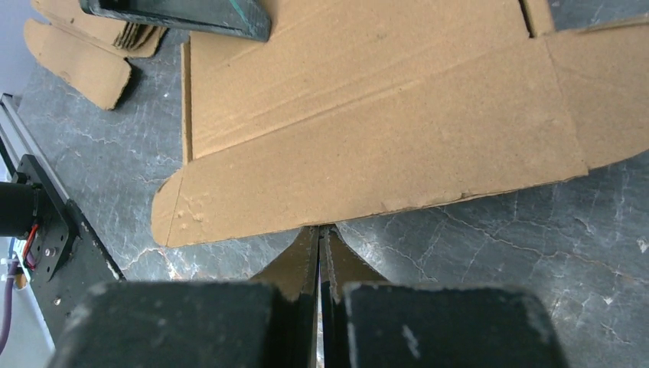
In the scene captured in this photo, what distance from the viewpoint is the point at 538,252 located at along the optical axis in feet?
0.459

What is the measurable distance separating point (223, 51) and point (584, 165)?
0.179 metres

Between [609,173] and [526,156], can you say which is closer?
[526,156]

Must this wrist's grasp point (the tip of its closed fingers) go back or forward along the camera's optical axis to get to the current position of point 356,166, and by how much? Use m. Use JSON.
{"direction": "back", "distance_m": 0.022}

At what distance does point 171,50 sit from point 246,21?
184 mm

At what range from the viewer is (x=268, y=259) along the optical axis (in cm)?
21.5

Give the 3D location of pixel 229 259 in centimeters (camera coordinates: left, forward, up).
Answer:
(6.6, 23.3, -5.2)

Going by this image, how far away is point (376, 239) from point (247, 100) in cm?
10.0

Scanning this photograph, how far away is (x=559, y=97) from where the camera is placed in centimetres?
9.7

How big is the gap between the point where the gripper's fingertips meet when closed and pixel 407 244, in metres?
0.051

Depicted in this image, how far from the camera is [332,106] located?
146 millimetres

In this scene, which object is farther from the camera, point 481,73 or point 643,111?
point 481,73

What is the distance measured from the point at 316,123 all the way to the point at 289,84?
0.106 ft

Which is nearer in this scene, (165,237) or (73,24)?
(165,237)

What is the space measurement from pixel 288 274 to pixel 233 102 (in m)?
0.123

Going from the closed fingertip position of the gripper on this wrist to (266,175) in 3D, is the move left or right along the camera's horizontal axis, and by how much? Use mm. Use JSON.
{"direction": "left", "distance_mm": 24}

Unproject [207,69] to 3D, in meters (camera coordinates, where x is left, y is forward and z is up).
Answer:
(0.068, 0.195, 0.068)

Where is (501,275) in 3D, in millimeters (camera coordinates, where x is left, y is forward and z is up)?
(-79, 146, -40)

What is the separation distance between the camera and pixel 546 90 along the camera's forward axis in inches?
3.90

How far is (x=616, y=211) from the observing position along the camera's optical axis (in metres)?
0.129

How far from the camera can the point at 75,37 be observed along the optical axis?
0.427 metres

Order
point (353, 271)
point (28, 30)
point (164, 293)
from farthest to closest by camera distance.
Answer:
point (28, 30) → point (353, 271) → point (164, 293)

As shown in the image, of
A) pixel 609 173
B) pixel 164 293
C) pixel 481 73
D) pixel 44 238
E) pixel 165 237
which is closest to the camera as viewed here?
pixel 164 293

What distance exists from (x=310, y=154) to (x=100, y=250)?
0.967ft

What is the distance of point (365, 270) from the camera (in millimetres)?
86

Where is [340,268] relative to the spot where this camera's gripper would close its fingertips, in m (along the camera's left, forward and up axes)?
(-0.006, -0.064, -0.005)

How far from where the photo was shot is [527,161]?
0.098 meters
